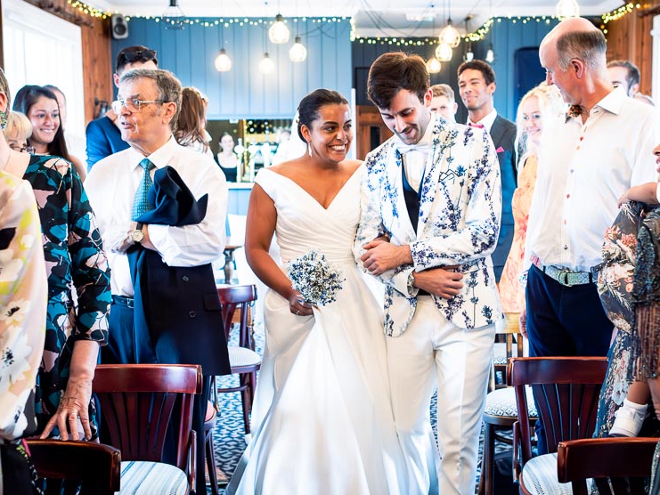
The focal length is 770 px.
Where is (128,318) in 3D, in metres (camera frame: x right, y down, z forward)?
(-0.84, 0.30, 3.27)

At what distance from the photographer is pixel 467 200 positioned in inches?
111

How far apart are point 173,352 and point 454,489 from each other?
125 cm

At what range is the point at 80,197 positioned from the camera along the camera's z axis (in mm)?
2317

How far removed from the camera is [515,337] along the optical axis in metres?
4.91

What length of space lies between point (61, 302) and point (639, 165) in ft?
7.55

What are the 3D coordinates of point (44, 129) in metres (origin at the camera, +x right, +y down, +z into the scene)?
(-1.55, -0.64, 4.27)

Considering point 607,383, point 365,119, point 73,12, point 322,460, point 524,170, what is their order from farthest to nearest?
point 365,119 > point 73,12 > point 524,170 > point 322,460 > point 607,383

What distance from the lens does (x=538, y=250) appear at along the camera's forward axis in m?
3.30

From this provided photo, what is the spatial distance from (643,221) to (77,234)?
158cm

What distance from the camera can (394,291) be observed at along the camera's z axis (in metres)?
2.90

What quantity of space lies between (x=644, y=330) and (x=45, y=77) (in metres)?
10.3

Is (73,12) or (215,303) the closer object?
(215,303)

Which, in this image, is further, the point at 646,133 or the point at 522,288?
the point at 522,288

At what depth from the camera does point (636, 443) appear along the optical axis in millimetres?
1785

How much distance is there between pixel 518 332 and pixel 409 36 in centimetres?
1193

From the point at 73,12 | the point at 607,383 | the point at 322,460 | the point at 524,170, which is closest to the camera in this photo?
the point at 607,383

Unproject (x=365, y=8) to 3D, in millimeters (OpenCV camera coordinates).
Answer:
(602, -3922, 12637)

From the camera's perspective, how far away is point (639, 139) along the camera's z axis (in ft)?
10.4

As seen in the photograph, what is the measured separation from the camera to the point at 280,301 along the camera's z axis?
3.13 m

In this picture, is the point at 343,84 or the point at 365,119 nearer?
the point at 343,84

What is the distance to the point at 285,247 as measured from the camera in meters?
3.17

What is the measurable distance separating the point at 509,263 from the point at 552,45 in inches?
63.3
